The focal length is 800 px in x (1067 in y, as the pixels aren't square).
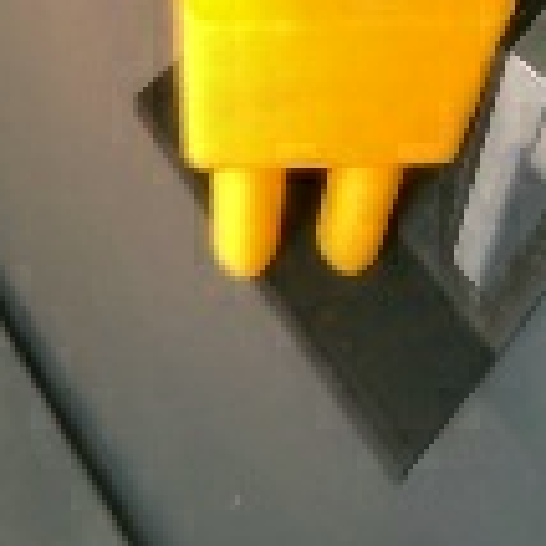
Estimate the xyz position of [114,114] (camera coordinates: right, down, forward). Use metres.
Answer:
(-0.061, -0.046, 0.306)

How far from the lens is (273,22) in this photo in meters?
0.141

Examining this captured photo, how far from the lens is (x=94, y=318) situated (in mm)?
326

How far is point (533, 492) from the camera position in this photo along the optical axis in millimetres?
239

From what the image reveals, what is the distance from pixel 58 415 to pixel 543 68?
278 millimetres

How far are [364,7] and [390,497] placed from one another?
0.503 ft

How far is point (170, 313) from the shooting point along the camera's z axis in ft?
0.997

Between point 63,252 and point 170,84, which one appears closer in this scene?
point 170,84

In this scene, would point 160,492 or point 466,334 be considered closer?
point 466,334

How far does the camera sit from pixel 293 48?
146 mm

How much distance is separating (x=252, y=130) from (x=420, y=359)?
0.091 metres

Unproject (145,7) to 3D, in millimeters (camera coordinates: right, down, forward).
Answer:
(-48, -74, 291)

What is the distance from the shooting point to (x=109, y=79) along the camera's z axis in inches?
12.01

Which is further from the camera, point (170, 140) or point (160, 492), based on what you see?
point (160, 492)

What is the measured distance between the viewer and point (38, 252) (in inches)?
13.32

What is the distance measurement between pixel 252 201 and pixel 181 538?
0.480 feet

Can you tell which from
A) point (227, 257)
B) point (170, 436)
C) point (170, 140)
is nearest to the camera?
point (227, 257)

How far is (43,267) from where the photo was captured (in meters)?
0.338

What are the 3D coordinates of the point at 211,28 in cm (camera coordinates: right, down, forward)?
(-1.1, -3.3, 14.1)

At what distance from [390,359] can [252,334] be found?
69 mm

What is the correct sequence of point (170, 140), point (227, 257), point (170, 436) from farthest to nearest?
point (170, 436), point (170, 140), point (227, 257)

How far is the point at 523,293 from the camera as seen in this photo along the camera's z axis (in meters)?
0.226

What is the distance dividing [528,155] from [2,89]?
277 millimetres
